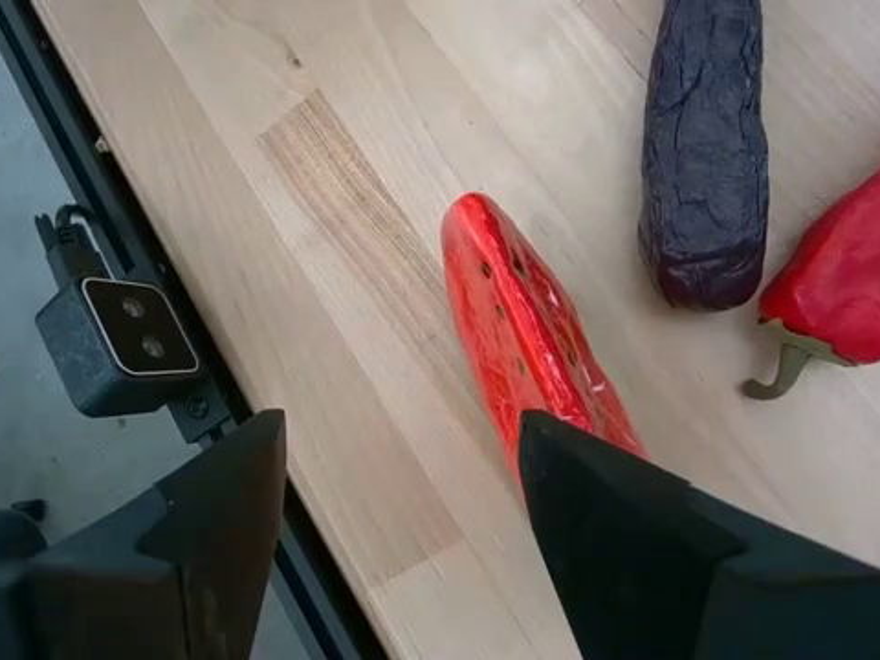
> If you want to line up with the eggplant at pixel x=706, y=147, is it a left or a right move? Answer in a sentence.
Horizontally, the eggplant at pixel x=706, y=147 is offset from the gripper to the right.
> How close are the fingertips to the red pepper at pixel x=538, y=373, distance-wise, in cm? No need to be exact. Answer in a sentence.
The gap between the jaw tips and the red pepper at pixel x=538, y=373 is about 6 cm.
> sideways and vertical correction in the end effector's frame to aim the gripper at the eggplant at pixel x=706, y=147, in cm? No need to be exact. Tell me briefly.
Move 9 cm to the right and 4 cm up.
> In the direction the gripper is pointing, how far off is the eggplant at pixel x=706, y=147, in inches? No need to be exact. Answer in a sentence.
In the gripper's forward direction, the gap from the tips to the eggplant at pixel x=706, y=147 measures 3 in.
